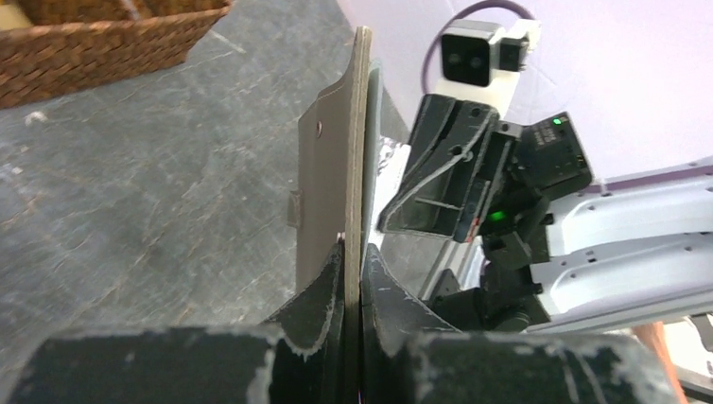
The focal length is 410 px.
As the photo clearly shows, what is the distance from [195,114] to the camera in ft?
1.198

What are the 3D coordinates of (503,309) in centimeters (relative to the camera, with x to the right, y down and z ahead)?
(17.4, 12.8, 48.2)

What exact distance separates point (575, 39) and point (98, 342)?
76.5cm

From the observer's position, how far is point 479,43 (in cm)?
29.1

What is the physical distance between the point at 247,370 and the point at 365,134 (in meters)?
0.087

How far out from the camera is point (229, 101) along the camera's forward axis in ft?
1.338

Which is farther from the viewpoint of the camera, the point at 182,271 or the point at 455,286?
the point at 455,286

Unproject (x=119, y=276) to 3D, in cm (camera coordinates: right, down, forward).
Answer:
(-15.2, 4.8, 26.1)

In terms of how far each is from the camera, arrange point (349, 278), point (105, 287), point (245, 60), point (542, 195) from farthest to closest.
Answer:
1. point (245, 60)
2. point (542, 195)
3. point (105, 287)
4. point (349, 278)

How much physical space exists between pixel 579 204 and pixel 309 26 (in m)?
0.453

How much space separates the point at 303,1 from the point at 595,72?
1.569 feet

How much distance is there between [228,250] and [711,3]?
0.719 m

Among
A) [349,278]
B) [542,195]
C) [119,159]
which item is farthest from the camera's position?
[542,195]

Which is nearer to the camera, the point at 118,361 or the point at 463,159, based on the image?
the point at 118,361

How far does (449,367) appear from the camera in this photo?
0.032 meters

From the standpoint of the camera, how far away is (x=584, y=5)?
624 mm

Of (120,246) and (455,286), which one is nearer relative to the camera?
(120,246)

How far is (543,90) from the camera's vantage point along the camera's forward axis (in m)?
0.688

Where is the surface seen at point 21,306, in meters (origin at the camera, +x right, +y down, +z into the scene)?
(-0.178, 0.055, 0.217)

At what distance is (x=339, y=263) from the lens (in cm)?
12.0

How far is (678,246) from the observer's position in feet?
1.305

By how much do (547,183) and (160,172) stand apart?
318mm

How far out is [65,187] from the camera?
25.6 cm
